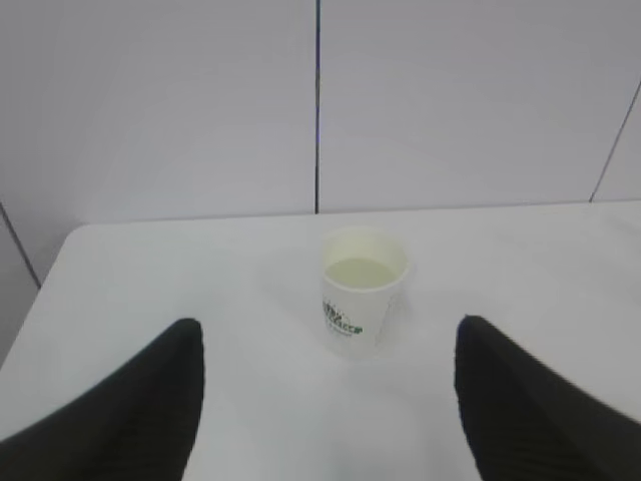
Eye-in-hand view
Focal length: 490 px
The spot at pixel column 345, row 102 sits 58.7 cm from the camera.
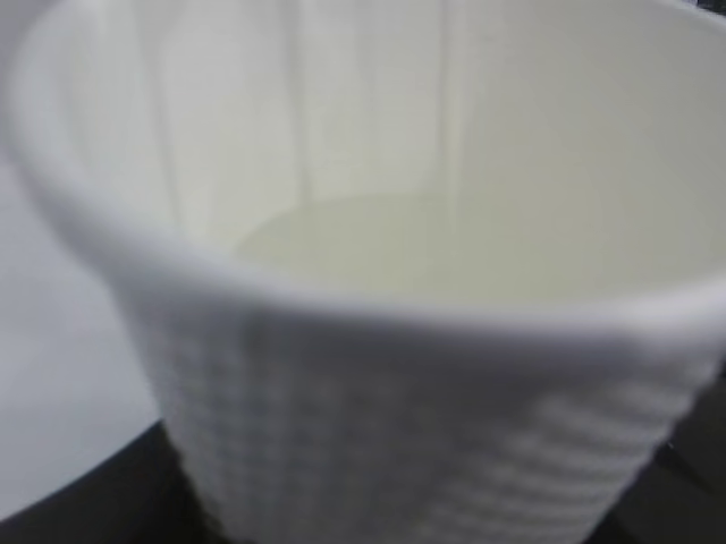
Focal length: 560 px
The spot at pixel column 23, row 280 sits 51.3 cm from the camera.
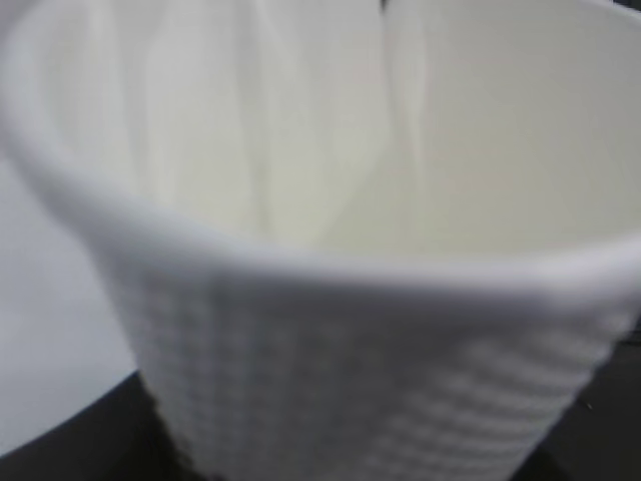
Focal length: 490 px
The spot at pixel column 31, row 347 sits 41.6 cm from the camera.
